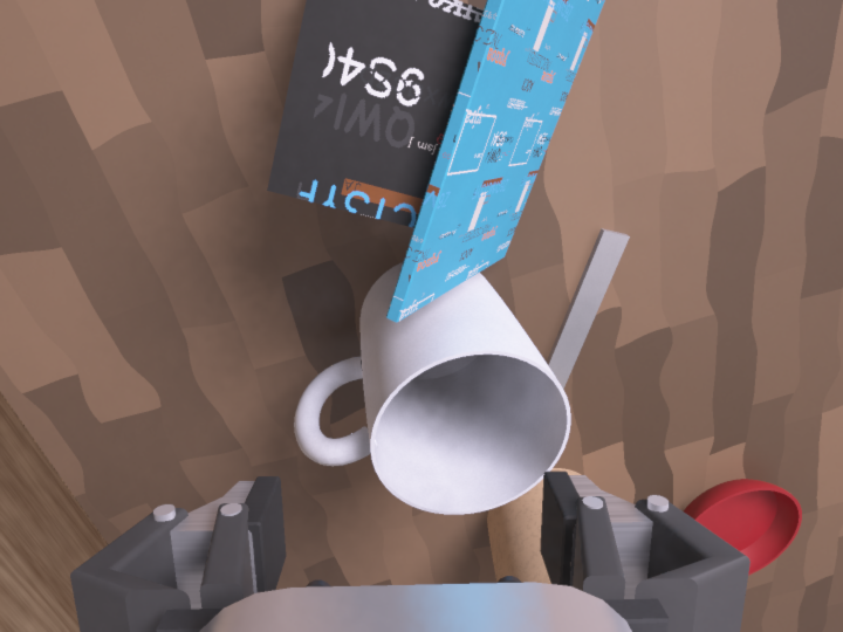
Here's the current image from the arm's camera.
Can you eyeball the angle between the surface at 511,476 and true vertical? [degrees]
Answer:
0
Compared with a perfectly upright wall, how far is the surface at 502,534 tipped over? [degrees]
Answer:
7
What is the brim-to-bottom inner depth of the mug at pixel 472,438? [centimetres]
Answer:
9
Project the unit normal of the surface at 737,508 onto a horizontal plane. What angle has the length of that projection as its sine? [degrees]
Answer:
0
